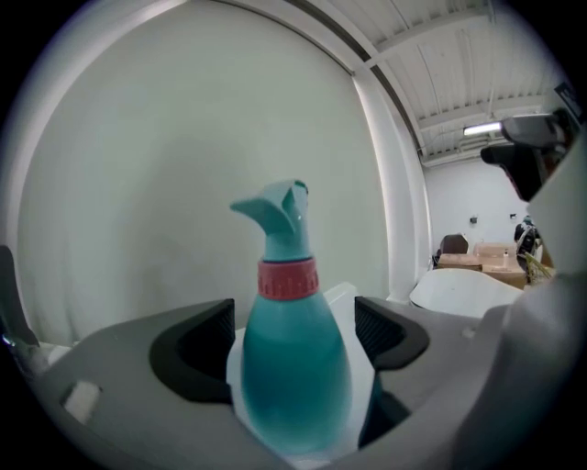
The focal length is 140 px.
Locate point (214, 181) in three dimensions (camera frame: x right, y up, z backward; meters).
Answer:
(-0.153, 0.100, -0.233)

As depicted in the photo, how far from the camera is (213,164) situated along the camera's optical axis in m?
0.231

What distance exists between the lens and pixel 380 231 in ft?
2.334

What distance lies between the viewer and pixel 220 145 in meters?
0.239

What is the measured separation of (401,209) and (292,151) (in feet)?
2.746

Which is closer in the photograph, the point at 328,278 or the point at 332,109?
the point at 328,278

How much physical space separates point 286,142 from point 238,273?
1.152 ft

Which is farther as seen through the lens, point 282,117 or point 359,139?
point 359,139

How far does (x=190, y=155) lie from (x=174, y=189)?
0.239 feet

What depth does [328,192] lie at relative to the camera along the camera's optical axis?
0.435 metres

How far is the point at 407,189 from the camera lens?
2.441 feet

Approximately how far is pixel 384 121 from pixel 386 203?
660mm

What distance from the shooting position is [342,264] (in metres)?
0.458

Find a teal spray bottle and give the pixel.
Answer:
(290, 367)

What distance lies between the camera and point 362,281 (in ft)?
1.810

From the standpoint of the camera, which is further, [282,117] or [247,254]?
[282,117]

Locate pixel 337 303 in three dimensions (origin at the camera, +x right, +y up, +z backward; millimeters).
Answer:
(66, -108, -196)

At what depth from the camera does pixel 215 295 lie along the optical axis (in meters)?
0.221
